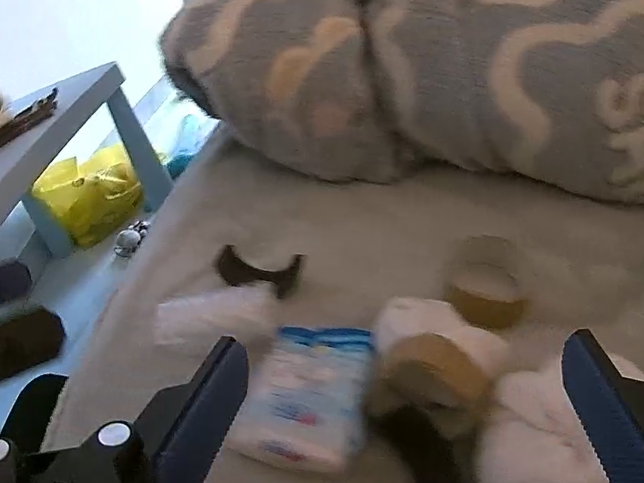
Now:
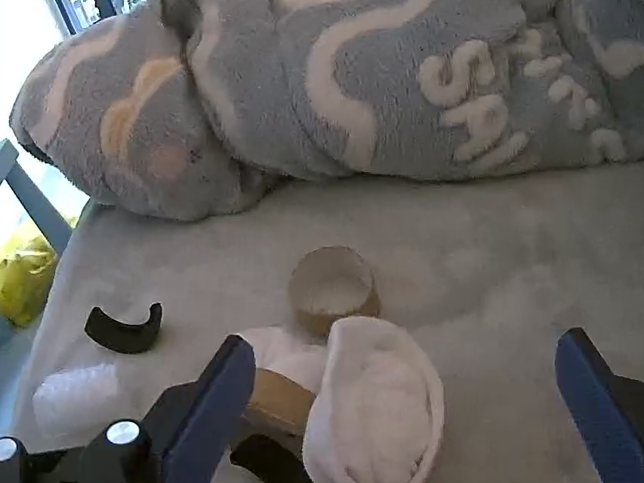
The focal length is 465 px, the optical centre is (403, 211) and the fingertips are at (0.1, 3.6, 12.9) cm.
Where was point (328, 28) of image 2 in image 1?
[515, 29]
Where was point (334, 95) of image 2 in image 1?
[515, 93]
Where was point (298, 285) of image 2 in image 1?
[453, 266]
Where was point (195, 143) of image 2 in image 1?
[361, 106]
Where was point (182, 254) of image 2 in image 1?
[324, 212]
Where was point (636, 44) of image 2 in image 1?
out of view
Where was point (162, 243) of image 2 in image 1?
[301, 197]
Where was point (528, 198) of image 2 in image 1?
out of view
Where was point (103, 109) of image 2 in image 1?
[275, 52]
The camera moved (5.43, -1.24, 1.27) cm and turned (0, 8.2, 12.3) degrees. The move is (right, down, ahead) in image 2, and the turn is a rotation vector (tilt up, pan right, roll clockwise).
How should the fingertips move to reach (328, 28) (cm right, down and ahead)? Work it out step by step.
Same point in image 1: (515, 29)
Lens distortion: too large to triangulate
Depth ≈ 27.7 cm
Right of the camera ≈ -4.8 cm
Down from the camera ≈ -11.6 cm
From the fingertips = (right, down, depth) − fingertips = (-4.8, -11.6, 27.7) − (0.1, 3.6, 12.9) = (-4.9, -15.2, 14.8) cm
Would closing now pinch that exact spot? no
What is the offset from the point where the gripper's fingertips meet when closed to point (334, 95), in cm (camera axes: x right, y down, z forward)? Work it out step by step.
Same point in image 1: (515, 93)
Lens distortion: too large to triangulate
Depth ≈ 26.9 cm
Right of the camera ≈ -4.1 cm
Down from the camera ≈ -6.9 cm
From the fingertips = (right, down, depth) − fingertips = (-4.1, -6.9, 26.9) − (0.1, 3.6, 12.9) = (-4.2, -10.5, 14.0) cm
Would closing now pinch that exact spot? no
